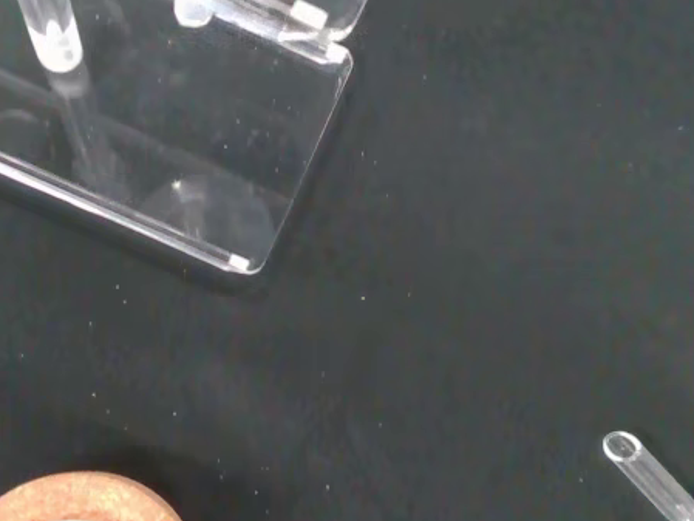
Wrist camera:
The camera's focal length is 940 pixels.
Q: For this image, determine the depth of the spot at (206, 204).
A: The z-distance from the camera to the spot at (206, 204) is 34.0 cm.
Q: Give an estimate of the distance between the spot at (589, 107) and the spot at (493, 232).
A: The spot at (589, 107) and the spot at (493, 232) are 6.5 cm apart.
Q: Guess how far the spot at (308, 150) is from the lens.
A: As far as I can tell, the spot at (308, 150) is 35.1 cm from the camera.
Q: Check whether the distance from the camera to the spot at (99, 214) exceeds 14 cm.
A: Yes.
Q: How far does the camera sit from the spot at (339, 387)?
A: In camera coordinates, the spot at (339, 387) has a depth of 33.3 cm.
